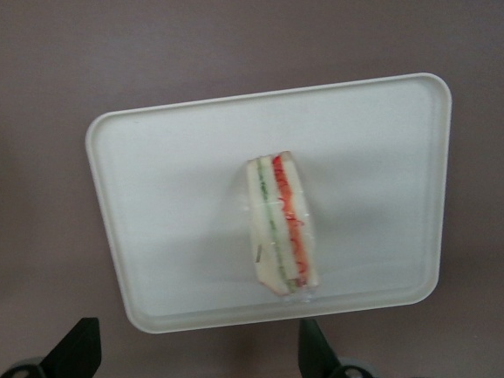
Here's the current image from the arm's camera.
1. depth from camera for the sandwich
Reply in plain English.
From the viewpoint of this photo, the sandwich is 330mm away.
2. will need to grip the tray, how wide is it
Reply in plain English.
Measured across, the tray comes to 270mm.
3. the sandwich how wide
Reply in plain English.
The span of the sandwich from edge to edge is 60mm.
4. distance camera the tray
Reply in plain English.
From the lens, the tray is about 373mm away.
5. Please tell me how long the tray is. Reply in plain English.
A ruler laid along the tray would read about 386mm.
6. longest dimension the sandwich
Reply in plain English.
Tip to tip, the sandwich measures about 147mm.
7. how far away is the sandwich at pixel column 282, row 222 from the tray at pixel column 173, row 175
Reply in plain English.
In the real scene, the tray and the sandwich are separated by 130mm, point to point.
